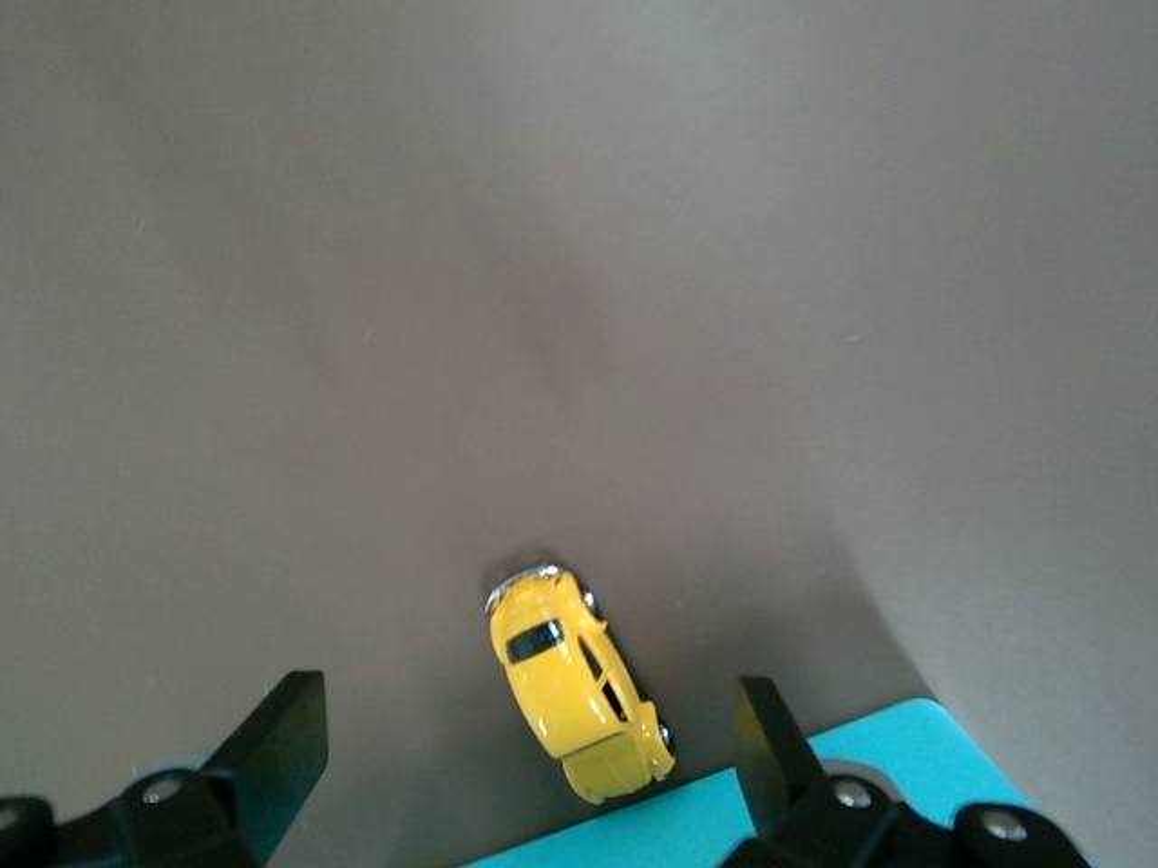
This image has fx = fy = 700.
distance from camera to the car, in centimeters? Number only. 27.9
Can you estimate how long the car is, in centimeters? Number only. 10.3
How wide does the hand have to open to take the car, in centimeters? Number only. 4.7
